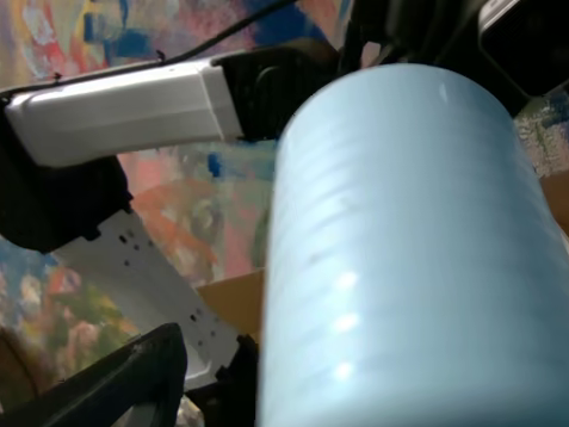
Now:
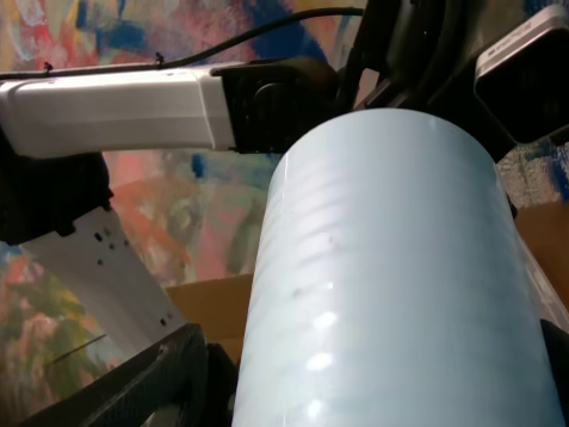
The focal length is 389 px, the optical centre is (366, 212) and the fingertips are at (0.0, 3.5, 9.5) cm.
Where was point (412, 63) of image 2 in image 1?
[412, 29]
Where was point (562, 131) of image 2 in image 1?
out of view
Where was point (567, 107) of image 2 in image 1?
out of view
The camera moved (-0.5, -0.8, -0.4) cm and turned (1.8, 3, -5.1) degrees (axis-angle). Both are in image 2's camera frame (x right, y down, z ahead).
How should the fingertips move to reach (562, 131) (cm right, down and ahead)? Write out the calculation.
Match in image 1: out of view, so can't triangulate
Depth by eye ≈ 16.7 cm
Right of the camera = (x - centre x) · depth / focal length = (562 - 366) · 16.7 / 389 = 8.4 cm
Down from the camera = (y - centre y) · depth / focal length = (131 - 212) · 16.7 / 389 = -3.5 cm
Offset = (right, down, depth) - fingertips = (8.4, -3.5, 16.7) - (0.0, 3.5, 9.5) = (8.4, -7.0, 7.2) cm
Between the fingers? no
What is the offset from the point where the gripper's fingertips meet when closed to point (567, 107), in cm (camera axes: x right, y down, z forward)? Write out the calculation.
Match in image 1: out of view, so can't triangulate
Depth by eye ≈ 15.8 cm
Right of the camera = (x - centre x) · depth / focal length = (567 - 366) · 15.8 / 389 = 8.2 cm
Down from the camera = (y - centre y) · depth / focal length = (107 - 212) · 15.8 / 389 = -4.3 cm
Offset = (right, down, depth) - fingertips = (8.2, -4.3, 15.8) - (0.0, 3.5, 9.5) = (8.2, -7.8, 6.3) cm
Between the fingers? no
